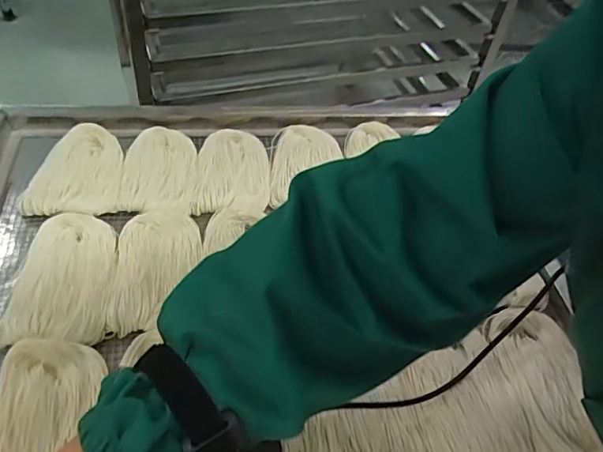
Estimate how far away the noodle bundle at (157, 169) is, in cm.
58.6
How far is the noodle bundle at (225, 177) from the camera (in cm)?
60.0
